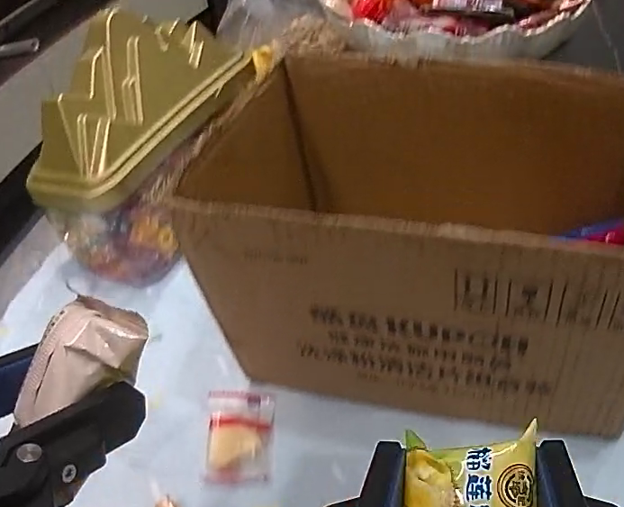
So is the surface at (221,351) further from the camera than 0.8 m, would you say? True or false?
False.
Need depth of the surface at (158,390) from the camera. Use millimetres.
Around 368 mm.
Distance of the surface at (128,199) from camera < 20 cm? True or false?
False.
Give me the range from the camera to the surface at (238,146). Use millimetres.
Around 312 mm.
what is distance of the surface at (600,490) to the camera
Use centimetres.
Around 24.9 cm.
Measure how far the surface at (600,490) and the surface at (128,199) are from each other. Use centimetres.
Around 37.0 cm.
